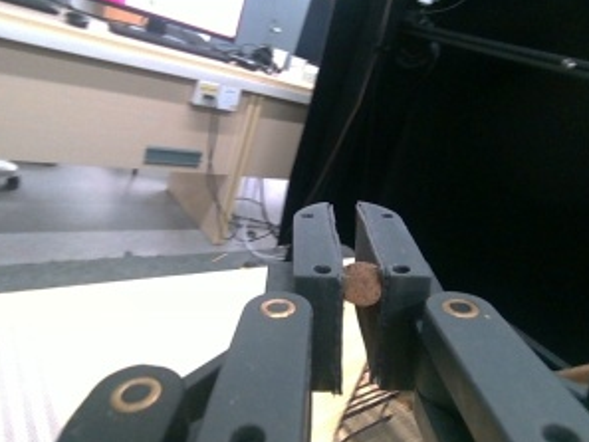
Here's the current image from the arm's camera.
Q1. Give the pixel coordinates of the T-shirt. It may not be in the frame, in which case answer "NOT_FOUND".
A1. NOT_FOUND

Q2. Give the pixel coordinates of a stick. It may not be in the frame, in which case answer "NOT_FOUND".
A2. <363, 282>

